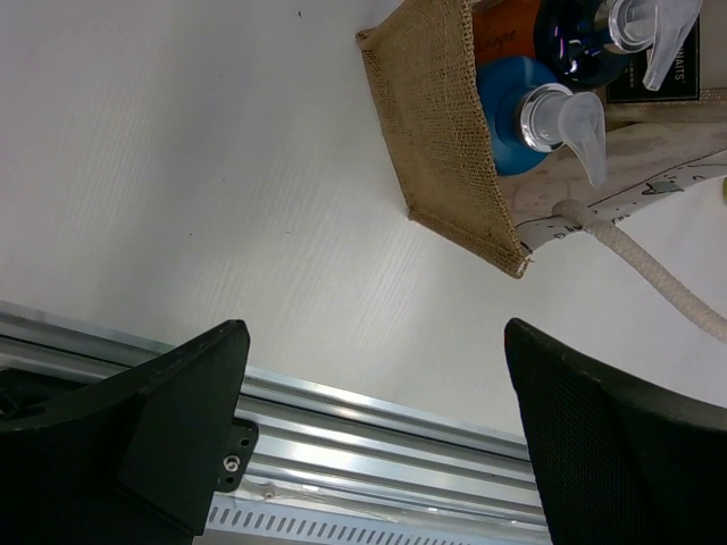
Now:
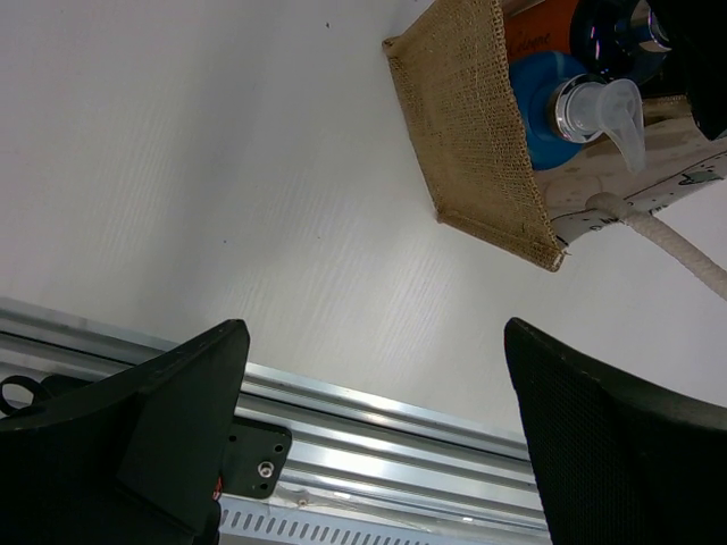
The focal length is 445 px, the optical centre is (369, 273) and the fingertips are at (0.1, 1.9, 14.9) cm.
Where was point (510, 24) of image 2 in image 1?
[480, 19]
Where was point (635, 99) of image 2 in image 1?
[598, 112]
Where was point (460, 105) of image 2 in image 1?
[429, 106]
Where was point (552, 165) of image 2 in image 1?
[518, 171]
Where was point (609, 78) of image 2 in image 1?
[573, 82]
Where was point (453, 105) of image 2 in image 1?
[423, 105]
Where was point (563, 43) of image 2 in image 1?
[528, 43]
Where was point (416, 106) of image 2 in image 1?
[388, 102]
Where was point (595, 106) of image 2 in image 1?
[558, 119]
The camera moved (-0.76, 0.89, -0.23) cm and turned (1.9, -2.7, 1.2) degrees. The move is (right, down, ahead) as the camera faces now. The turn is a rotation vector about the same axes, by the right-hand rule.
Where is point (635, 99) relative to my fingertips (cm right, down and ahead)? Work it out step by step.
Same point in image 1: (598, 112)
Lens distortion: small
Corrected for the turn = (598, 112) rotated by (-1.9, 2.7, -1.2) degrees = (619, 120)
Shift in y = 120 - 99 = 21 px
Pixels from centre = 120 - 273 = -153 px
Depth = (focal length * move down - pixels from centre * move ahead) / shift = (445 * 0.89 - (-153) * (-0.23)) / 21 = (396.05 - 35.19) / 21 = 360.86 / 21 = 17.2 cm
Right of the camera = (x - centre x) * depth / focal length = (635 - 369) * 17.2 / 445 = 10.3 cm
Down from the camera = (y - centre y) * depth / focal length = (99 - 273) * 17.2 / 445 = -6.7 cm
From the fingertips = (right, down, depth) - fingertips = (10.3, -6.7, 17.2) - (0.1, 1.9, 14.9) = (10.2, -8.6, 2.3) cm
If I closed now, would that point be between the fingertips? no
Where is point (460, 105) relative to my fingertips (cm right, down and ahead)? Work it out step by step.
Same point in image 1: (429, 106)
Lens distortion: small
Corrected for the turn = (429, 106) rotated by (-1.9, 2.7, -1.2) degrees = (446, 120)
Shift in y = 120 - 105 = 15 px
Pixels from centre = 120 - 273 = -153 px
Depth = (focal length * move down - pixels from centre * move ahead) / shift = (445 * 0.89 - (-153) * (-0.23)) / 15 = (396.05 - 35.19) / 15 = 360.86 / 15 = 24.1 cm
Right of the camera = (x - centre x) * depth / focal length = (460 - 369) * 24.1 / 445 = 4.9 cm
Down from the camera = (y - centre y) * depth / focal length = (105 - 273) * 24.1 / 445 = -9.1 cm
From the fingertips = (right, down, depth) - fingertips = (4.9, -9.1, 24.1) - (0.1, 1.9, 14.9) = (4.8, -11.0, 9.2) cm
If I closed now, would that point be between the fingertips? no
